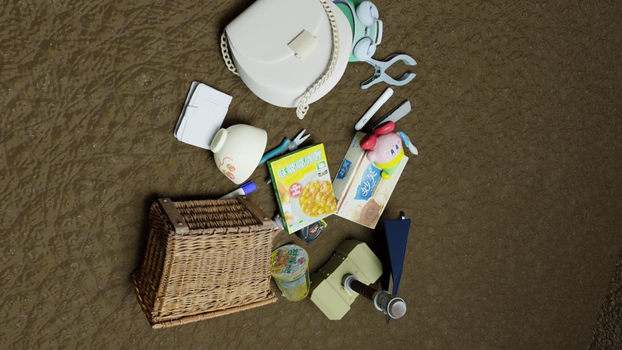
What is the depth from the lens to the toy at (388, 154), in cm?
103.4
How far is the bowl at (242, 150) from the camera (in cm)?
85.0
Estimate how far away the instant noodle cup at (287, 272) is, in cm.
104.2
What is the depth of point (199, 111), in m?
0.822
